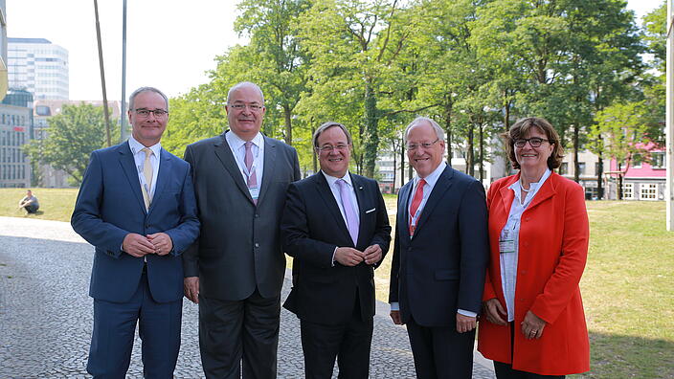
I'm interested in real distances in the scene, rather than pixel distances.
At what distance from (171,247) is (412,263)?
1.55m

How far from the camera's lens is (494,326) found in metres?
3.48

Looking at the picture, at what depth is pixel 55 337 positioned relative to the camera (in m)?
6.50

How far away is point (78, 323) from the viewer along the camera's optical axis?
723cm

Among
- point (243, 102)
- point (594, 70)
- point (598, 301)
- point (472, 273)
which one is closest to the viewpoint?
point (472, 273)

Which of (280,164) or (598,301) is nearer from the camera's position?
(280,164)

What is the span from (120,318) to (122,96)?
61.6ft

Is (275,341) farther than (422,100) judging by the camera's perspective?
No

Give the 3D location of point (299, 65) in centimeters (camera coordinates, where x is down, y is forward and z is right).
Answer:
(-831, 3756, -254)

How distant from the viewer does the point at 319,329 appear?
12.6 feet

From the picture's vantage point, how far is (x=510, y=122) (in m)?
35.6

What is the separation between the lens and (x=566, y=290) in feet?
10.3

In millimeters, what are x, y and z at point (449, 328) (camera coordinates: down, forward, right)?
(873, 3510, 705)

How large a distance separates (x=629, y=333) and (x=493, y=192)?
476 centimetres

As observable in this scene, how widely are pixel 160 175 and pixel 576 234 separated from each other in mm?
2620

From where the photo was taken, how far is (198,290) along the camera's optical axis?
4059 mm

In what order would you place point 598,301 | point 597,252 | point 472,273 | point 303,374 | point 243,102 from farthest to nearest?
1. point 597,252
2. point 598,301
3. point 303,374
4. point 243,102
5. point 472,273

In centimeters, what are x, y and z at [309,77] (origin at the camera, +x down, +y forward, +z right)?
(-725, 3612, -176)

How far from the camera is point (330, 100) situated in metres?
31.0

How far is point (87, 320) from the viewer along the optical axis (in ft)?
24.4

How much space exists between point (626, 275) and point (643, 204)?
56.4ft

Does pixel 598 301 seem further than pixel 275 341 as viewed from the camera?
Yes

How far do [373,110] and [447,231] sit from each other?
29388 millimetres
